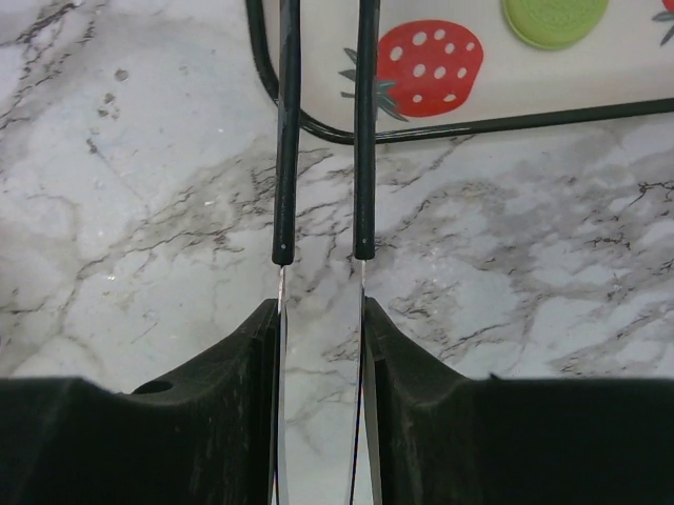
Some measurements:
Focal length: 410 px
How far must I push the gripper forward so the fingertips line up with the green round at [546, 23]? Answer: roughly 0.109 m
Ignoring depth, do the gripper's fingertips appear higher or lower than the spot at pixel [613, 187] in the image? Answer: lower
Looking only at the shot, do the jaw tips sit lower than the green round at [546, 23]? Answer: yes
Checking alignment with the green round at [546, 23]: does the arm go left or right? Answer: right
